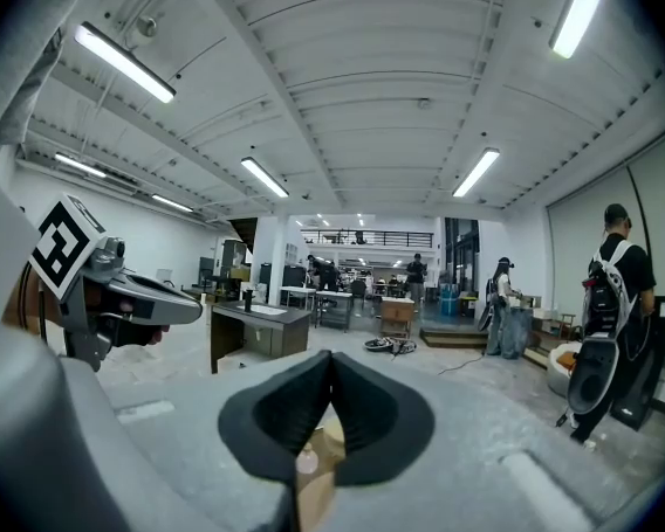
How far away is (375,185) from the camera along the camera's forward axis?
3.240 meters

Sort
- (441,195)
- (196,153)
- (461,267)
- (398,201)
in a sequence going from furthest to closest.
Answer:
(461,267) → (398,201) → (441,195) → (196,153)

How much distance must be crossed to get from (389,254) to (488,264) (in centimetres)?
294.9

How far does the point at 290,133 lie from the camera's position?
6.600 ft

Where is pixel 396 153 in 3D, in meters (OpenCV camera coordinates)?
(0.942, -1.646, 2.268)

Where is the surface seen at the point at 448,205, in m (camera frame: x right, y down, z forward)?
(2.648, -1.377, 3.505)

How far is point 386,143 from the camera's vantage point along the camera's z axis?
207.3cm

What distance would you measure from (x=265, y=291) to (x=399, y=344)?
127.89 inches

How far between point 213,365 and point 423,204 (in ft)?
15.098

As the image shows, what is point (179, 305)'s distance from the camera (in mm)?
152

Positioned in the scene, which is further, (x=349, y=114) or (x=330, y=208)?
(x=330, y=208)

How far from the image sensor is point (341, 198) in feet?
12.341

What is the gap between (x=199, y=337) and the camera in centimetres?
195.1

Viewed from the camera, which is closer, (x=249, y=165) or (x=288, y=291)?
(x=249, y=165)

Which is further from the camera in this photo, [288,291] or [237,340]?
[288,291]

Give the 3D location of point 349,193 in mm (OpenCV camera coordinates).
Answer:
(373, -1578, 3676)

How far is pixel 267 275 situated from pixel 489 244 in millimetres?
6041

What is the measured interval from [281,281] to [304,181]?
7.814 feet

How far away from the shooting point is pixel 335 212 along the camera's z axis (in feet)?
13.675

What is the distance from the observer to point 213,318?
141.0cm

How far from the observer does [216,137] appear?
195.0cm

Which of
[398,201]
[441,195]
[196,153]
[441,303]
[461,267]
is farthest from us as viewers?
[461,267]

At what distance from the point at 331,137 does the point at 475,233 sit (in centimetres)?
536.0
